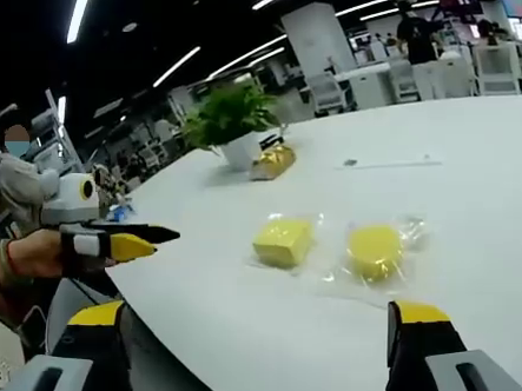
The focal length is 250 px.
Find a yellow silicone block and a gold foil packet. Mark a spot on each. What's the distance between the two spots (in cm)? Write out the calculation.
Yellow silicone block: at (283, 242), depth ≈ 39.6 cm
Gold foil packet: at (277, 159), depth ≈ 76.6 cm
Difference in the image plane ≈ 19.0 cm
Depth difference = 76.6 − 39.6 = 37.0 cm
Straight-line distance = √(difference in the image plane² + depth difference²) = √(19.0² + 37.0²) = 41.6 cm
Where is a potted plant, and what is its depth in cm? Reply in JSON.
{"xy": [228, 121], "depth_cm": 86.9}
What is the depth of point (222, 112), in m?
0.855
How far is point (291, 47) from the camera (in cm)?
494.2
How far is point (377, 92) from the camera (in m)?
2.680
